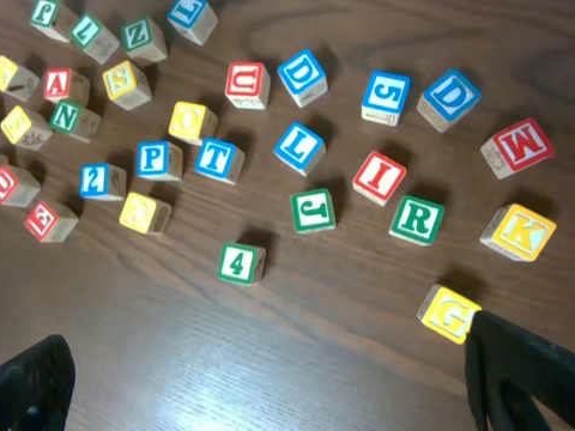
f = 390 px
In a NumPy image array indexed as img[row, col] with row 0 at the top, is the row index of the yellow-topped cube at (193, 120) larger than that of the yellow-faced cube at (446, 311)?
A) no B) yes
A
To slide the red-edged block at (379, 177) away from the yellow-topped cube at (193, 120), which way do I push it, left or right, from the camera's view?
A) left B) right
B
In the camera's image, would moving the red-edged block at (379, 177) straight to the left head it toward the yellow cube at (145, 214)?
A) yes B) no
A
If you nudge a selection box from the yellow-faced cube at (446, 311) to the yellow cube at (145, 214) on this image using arrow keys, do you press right or left?
A) right B) left
B
If you covered the right half of this photo with your hand, would most of the yellow-topped cube at (193, 120) still be visible?
A) yes B) no
A
